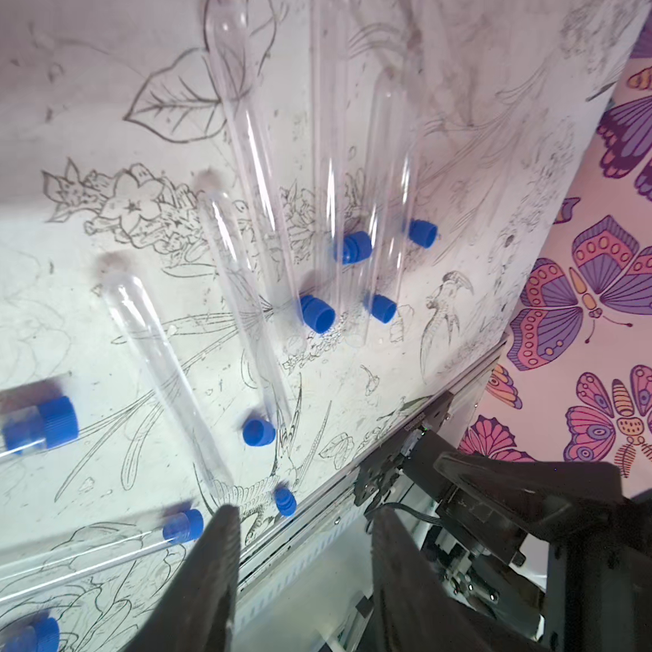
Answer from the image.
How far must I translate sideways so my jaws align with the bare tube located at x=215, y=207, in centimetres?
left 3.8 cm
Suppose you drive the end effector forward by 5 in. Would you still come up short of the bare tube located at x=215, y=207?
no
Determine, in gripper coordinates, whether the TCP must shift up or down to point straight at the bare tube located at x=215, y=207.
up
